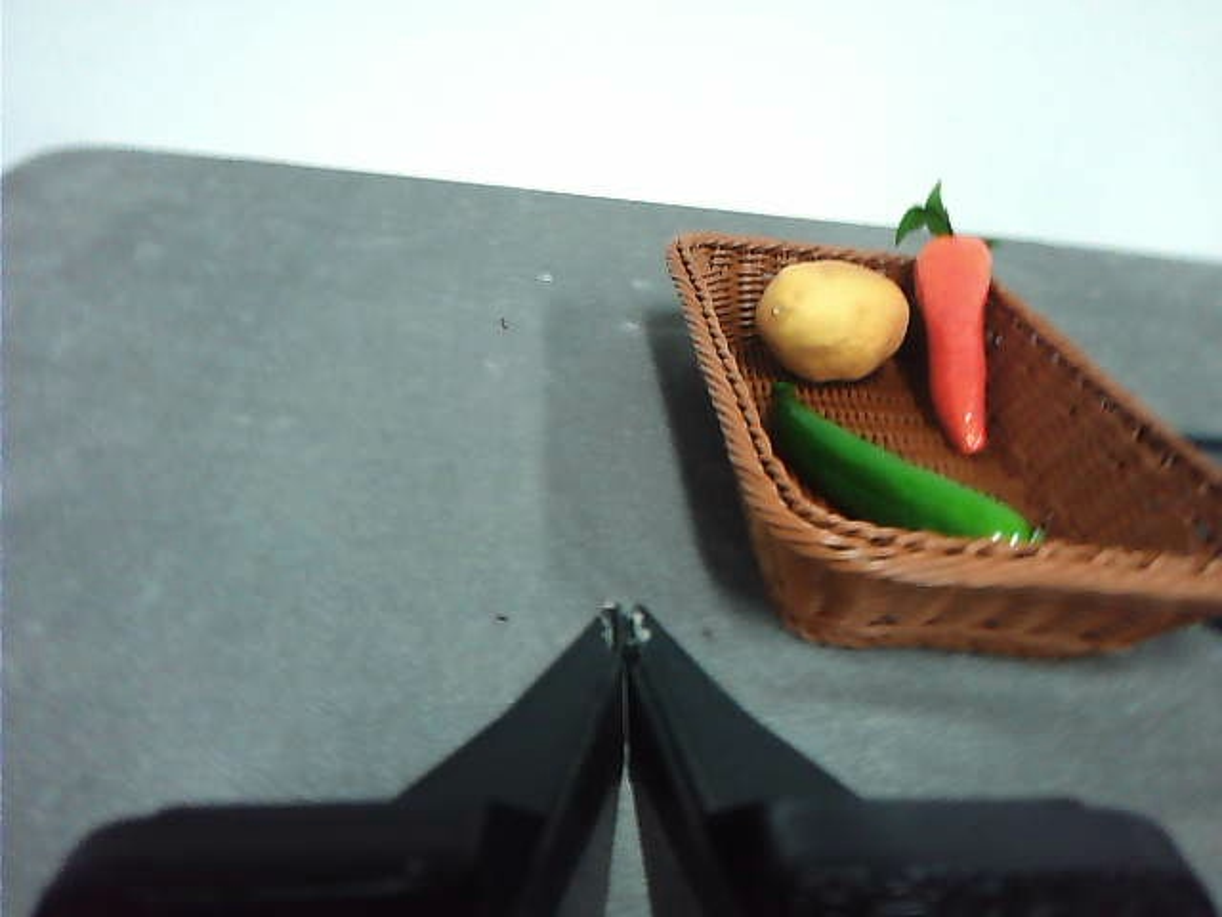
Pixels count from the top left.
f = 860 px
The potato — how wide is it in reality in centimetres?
Approx. 8.0 cm
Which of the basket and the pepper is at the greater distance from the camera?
The pepper
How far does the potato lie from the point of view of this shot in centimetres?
Approx. 42.7 cm
